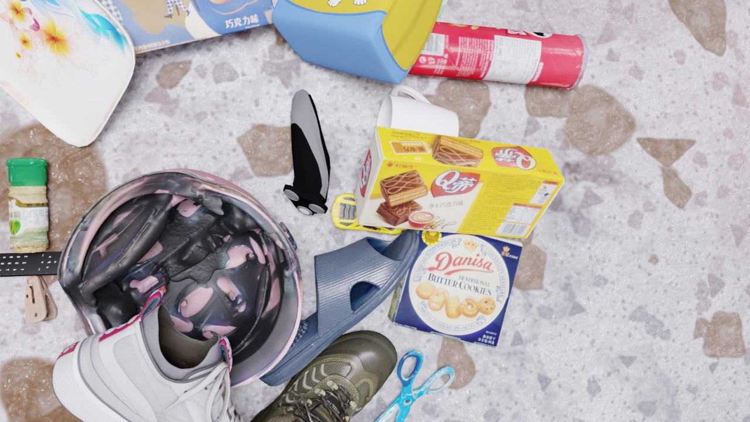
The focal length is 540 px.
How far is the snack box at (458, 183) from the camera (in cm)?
65.6
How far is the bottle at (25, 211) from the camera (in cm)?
63.7
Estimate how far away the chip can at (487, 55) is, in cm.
69.5
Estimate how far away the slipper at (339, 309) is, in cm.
65.7
